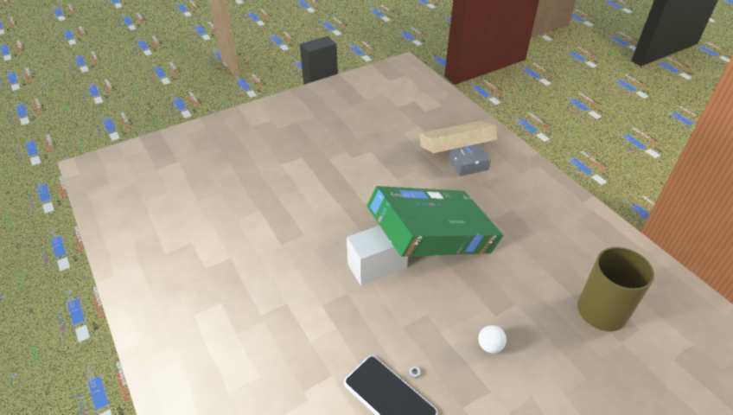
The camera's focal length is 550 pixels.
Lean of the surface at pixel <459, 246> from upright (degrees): 0°
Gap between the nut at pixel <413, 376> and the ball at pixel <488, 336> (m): 0.11 m
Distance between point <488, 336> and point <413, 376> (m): 0.14 m
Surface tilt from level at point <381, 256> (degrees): 89°
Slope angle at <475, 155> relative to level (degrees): 0°
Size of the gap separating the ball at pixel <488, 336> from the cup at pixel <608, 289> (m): 0.15 m
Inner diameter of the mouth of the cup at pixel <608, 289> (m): 0.08 m
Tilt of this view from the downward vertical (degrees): 45°
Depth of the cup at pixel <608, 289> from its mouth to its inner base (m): 0.11 m
